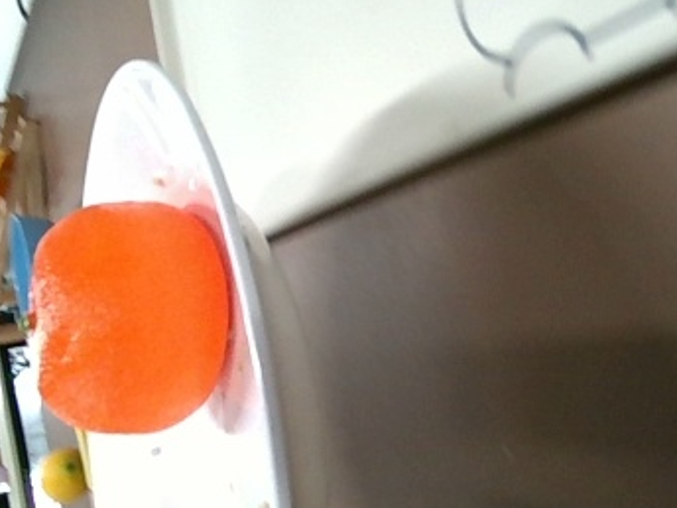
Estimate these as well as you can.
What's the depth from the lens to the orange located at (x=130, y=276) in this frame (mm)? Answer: 214 mm
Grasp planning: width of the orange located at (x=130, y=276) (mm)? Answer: 54 mm
